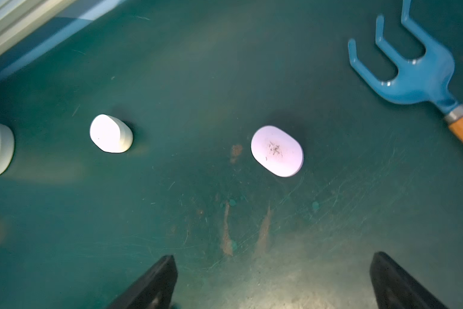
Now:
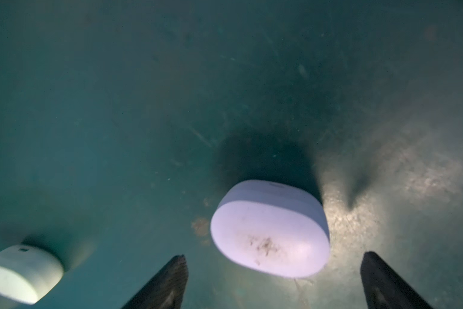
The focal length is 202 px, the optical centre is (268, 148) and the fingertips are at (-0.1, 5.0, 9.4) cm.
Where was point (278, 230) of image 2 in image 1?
[284, 143]
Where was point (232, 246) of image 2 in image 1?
[259, 145]
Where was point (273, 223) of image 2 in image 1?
[283, 140]
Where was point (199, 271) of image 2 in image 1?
[216, 177]
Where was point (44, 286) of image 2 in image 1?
[122, 143]
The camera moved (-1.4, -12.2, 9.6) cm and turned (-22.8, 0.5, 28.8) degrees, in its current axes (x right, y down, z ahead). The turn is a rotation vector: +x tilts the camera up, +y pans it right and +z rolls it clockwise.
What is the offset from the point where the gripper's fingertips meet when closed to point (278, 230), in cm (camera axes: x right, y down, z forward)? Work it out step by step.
Same point in image 1: (284, 143)
Lens distortion: small
Corrected for the turn = (284, 143) rotated by (22.8, -0.5, -28.8) degrees = (258, 53)
Disparity in y = 53 − 230 = -177 px
Pixels from centre = 53 − 148 = -95 px
Depth = (focal length × move down − pixels from centre × move ahead) / disparity = (202 × (-12.2) − (-95) × 9.6) / (-177) = (-2464.4 − (-912)) / (-177) = -1552.4 / (-177) = 8.8 cm
Right of the camera ≈ 0.4 cm
Down from the camera ≈ 3.3 cm
From the fingertips = (right, down, depth) − fingertips = (0.4, 3.3, 8.8) − (-0.1, 5.0, 9.4) = (0.5, -1.7, -0.6) cm
If I closed now, would that point be between the fingertips? no
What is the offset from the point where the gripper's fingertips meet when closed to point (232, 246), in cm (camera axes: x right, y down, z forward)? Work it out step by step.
Same point in image 1: (259, 145)
Lens distortion: small
Corrected for the turn = (259, 145) rotated by (22.8, -0.5, -28.8) degrees = (235, 69)
Disparity in y = 69 − 246 = -177 px
Pixels from centre = 69 − 148 = -79 px
Depth = (focal length × move down − pixels from centre × move ahead) / disparity = (202 × (-12.2) − (-79) × 9.6) / (-177) = (-2464.4 − (-758.4)) / (-177) = -1706 / (-177) = 9.6 cm
Right of the camera ≈ -1.7 cm
Down from the camera ≈ 4.4 cm
From the fingertips = (right, down, depth) − fingertips = (-1.7, 4.4, 9.6) − (-0.1, 5.0, 9.4) = (-1.6, -0.6, 0.2) cm
If I closed now, would that point be between the fingertips? yes
